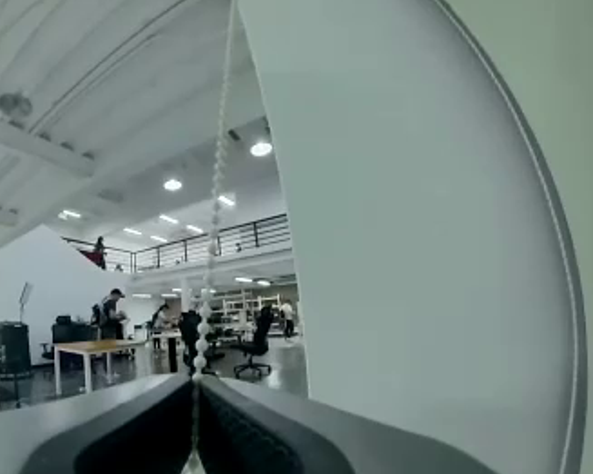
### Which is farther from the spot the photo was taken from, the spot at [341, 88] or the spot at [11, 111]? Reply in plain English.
The spot at [11, 111], by depth.

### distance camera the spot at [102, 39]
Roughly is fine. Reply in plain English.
Somewhere near 103 cm.

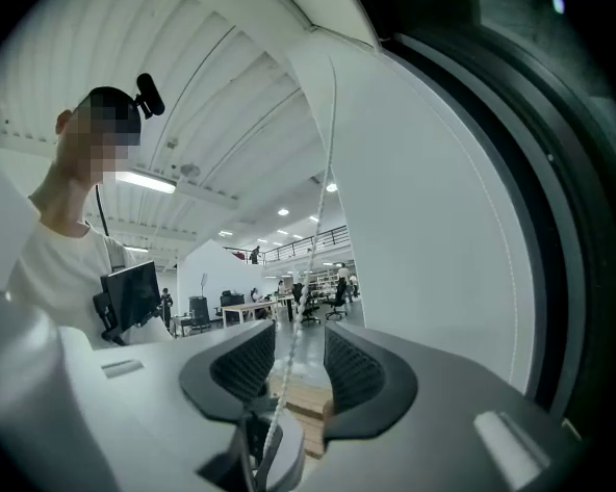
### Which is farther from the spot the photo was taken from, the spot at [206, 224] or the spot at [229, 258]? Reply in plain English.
The spot at [229, 258], by depth.

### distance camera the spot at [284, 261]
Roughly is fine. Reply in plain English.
Somewhere near 452 cm.

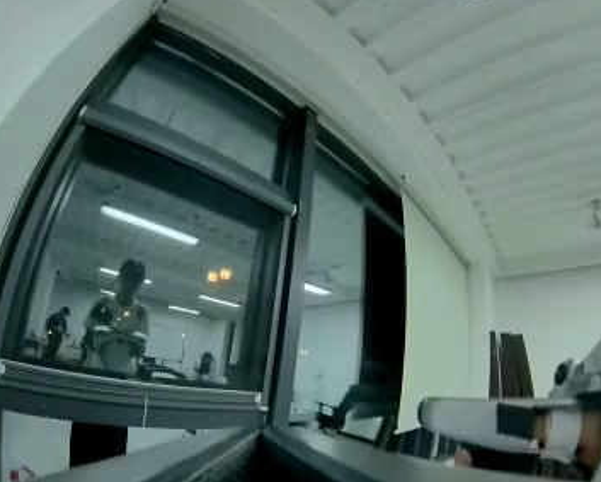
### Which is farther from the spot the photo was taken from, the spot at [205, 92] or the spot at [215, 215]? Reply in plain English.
The spot at [205, 92], by depth.

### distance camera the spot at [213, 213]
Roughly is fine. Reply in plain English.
Somewhere near 86 cm.

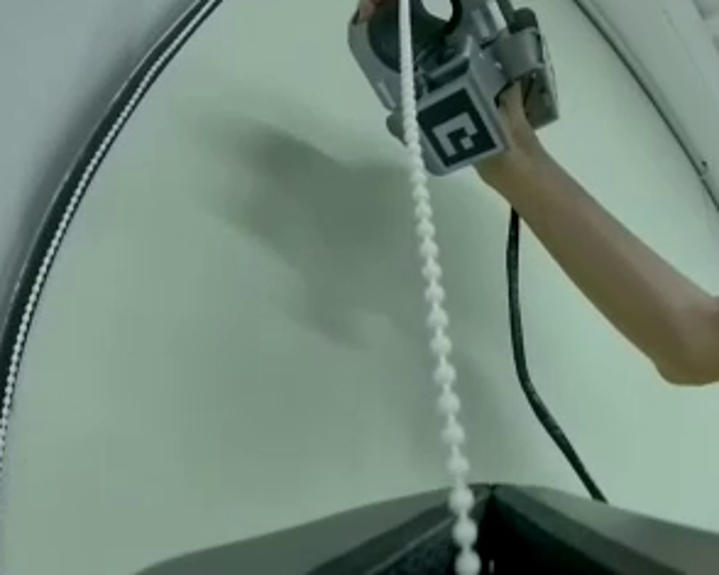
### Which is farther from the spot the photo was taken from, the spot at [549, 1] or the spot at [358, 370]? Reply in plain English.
The spot at [549, 1], by depth.

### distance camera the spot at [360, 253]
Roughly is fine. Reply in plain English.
Somewhere near 32 cm.

